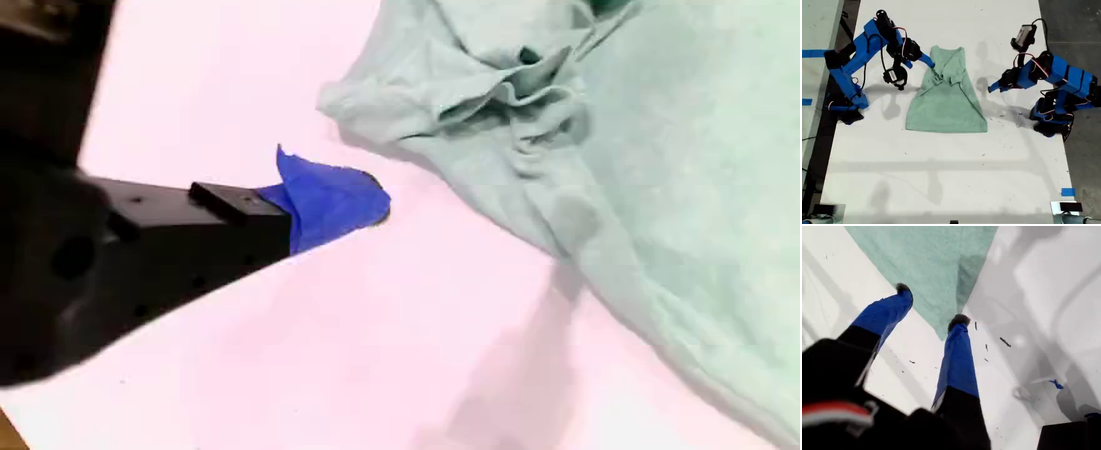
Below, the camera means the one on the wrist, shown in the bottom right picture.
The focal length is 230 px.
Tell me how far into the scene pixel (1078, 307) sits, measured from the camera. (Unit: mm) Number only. 185
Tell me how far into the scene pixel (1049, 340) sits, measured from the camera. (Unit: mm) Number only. 208
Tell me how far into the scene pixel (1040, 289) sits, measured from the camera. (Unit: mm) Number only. 196
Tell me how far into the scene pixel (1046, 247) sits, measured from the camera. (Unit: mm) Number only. 181
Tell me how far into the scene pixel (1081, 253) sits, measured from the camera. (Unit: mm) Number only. 171
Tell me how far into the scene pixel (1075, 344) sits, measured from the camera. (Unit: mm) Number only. 197
